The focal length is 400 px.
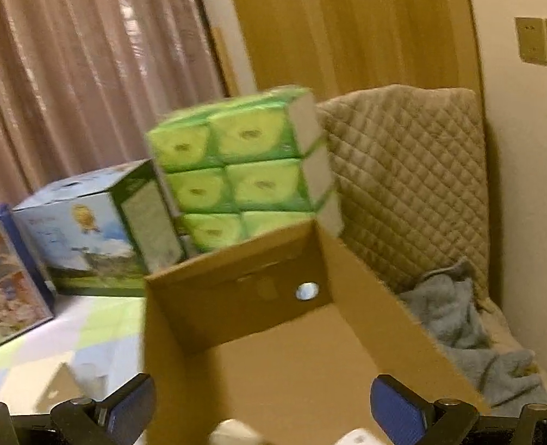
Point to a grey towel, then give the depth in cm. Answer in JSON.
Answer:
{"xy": [466, 321], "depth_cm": 74.8}

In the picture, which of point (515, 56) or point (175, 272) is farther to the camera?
point (515, 56)

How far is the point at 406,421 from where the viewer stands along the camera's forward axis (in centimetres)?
9.4

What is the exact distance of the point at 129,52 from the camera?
4.446 feet

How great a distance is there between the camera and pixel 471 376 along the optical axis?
24.08 inches

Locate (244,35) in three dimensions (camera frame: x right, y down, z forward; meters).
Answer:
(-0.050, -0.345, 0.686)

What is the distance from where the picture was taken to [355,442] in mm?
313

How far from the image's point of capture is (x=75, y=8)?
49.46 inches

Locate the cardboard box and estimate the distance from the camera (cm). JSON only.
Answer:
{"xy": [319, 342], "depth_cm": 46.3}

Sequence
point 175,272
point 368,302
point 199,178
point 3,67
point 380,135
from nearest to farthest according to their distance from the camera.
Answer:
point 368,302 → point 175,272 → point 199,178 → point 380,135 → point 3,67

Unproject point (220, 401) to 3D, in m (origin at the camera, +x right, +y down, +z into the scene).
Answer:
(-0.059, 0.196, 0.415)

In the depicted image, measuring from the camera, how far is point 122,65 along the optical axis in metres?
1.383

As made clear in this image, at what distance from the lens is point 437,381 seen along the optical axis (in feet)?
0.848

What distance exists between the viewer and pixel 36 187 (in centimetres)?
140.5

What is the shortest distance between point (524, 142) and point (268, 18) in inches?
22.08

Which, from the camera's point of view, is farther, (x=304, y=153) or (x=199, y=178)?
(x=199, y=178)

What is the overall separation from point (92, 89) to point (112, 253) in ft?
3.475

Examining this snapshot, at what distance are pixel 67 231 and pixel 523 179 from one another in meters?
0.901

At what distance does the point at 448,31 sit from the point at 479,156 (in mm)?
276
